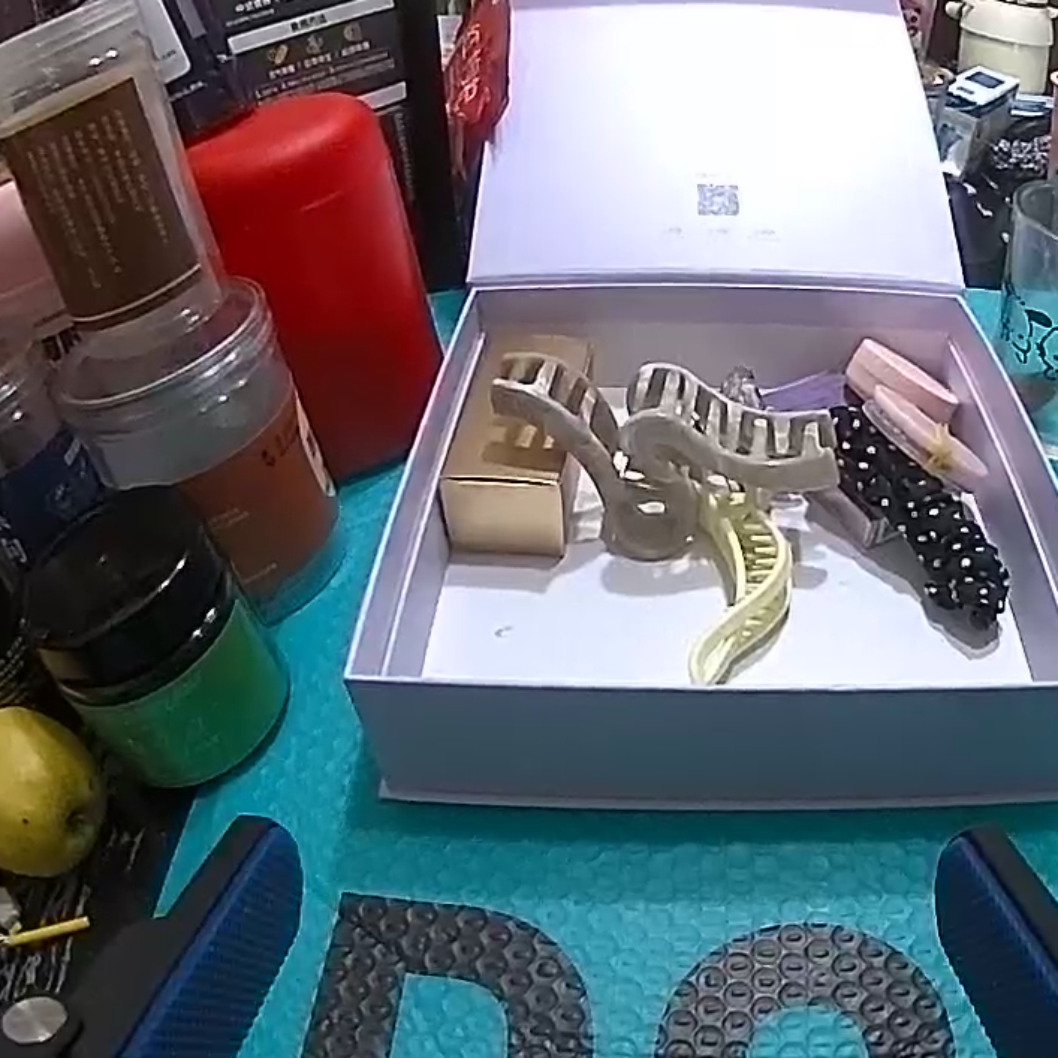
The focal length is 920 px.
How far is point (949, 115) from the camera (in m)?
0.603
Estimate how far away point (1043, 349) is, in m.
0.348
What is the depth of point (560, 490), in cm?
32.1
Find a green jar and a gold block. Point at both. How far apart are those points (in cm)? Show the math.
Green jar: at (135, 615), depth: about 23.7 cm
Gold block: at (509, 481), depth: about 32.2 cm
Difference across the image: about 10.9 cm
Depth difference = 32.2 - 23.7 = 8.5 cm
Straight-line distance = sqrt(difference across the image^2 + depth difference^2) = sqrt(10.9^2 + 8.5^2) = 13.8 cm
